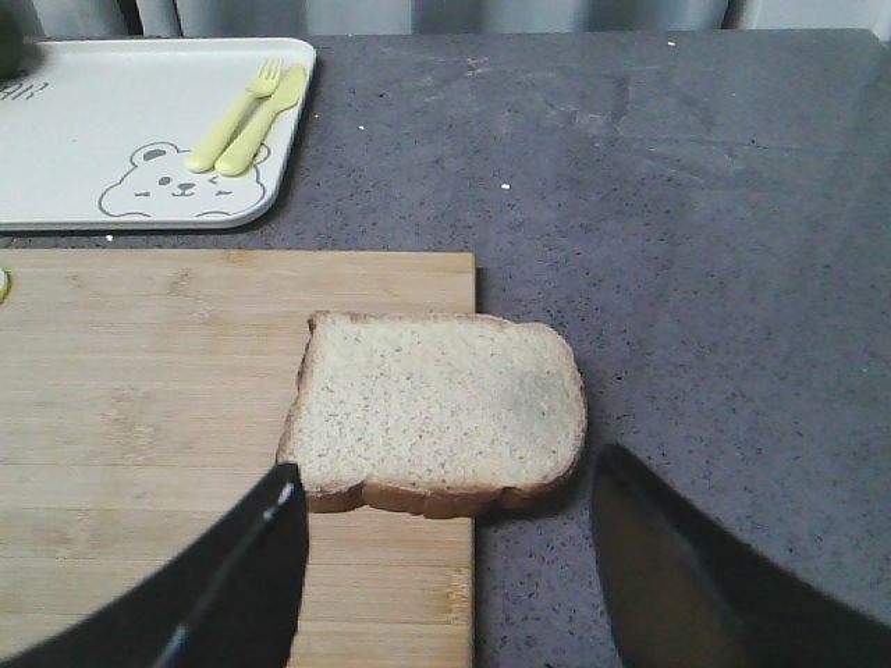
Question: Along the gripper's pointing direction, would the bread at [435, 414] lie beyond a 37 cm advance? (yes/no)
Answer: No

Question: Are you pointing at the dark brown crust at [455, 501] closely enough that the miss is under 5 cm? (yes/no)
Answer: No

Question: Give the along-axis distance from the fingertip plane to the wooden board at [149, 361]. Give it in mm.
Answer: 233 mm forward.

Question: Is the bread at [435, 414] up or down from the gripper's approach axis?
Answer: In the end effector's frame, the vertical direction toward the bread at [435, 414] is down.

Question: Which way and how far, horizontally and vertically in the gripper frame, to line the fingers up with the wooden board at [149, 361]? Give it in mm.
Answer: To line the gripper up with the wooden board at [149, 361] in its own frame, it should move 158 mm left and 78 mm down.

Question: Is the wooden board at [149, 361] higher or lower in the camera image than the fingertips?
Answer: The wooden board at [149, 361] is higher in the camera image.

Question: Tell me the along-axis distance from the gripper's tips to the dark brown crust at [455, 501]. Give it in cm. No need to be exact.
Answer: 15 cm along the approach axis.

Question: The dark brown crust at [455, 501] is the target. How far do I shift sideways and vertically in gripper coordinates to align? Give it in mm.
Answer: Move the gripper 2 mm right and 103 mm down.

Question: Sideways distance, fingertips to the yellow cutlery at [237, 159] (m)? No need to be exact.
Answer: For the yellow cutlery at [237, 159]: 0.15 m left.

